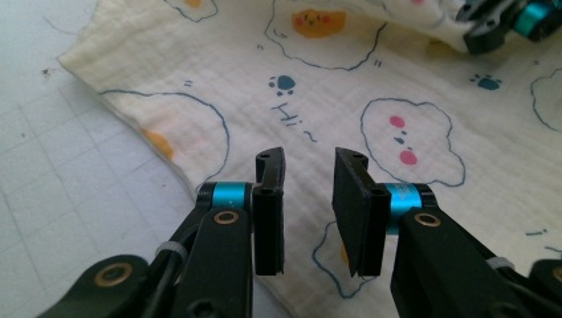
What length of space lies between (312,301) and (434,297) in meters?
0.06

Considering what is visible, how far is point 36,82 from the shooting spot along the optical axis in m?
0.15

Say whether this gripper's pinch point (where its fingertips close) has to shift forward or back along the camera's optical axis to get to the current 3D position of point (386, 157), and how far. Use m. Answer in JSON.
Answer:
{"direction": "forward", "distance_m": 0.026}

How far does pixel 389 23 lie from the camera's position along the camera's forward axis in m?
0.19

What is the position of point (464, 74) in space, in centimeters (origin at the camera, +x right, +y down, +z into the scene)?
(11.1, -5.1, 17.3)

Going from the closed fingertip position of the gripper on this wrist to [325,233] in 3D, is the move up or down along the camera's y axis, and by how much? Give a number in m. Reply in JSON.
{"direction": "down", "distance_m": 0.023}

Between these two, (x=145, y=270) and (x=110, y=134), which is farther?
(x=110, y=134)

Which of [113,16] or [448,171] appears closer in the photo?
[448,171]

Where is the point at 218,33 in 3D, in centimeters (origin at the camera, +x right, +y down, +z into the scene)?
(-4.0, -7.9, 18.1)

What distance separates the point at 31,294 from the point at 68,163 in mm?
55

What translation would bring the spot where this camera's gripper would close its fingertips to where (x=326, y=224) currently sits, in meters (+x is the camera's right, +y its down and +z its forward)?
(0.009, 0.020, 0.007)

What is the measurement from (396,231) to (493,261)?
0.02m

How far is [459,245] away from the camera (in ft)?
0.20

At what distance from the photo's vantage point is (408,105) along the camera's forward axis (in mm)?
158

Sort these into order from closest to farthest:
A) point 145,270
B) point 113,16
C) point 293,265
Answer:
point 145,270 < point 293,265 < point 113,16

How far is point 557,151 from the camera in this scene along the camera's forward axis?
5.77 inches

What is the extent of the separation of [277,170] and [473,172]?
0.355 ft

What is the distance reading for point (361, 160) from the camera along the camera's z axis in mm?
91

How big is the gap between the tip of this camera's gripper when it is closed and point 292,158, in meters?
0.03

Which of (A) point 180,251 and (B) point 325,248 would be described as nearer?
(A) point 180,251

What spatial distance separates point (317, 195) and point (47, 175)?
0.395ft

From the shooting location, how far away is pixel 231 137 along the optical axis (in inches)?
5.56

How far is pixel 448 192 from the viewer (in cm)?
13.1

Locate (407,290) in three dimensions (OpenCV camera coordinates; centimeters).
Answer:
(3.0, 3.1, 6.8)

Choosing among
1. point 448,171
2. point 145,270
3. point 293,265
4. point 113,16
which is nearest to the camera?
point 145,270

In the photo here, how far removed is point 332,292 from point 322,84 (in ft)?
0.35

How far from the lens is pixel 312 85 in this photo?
16.2 centimetres
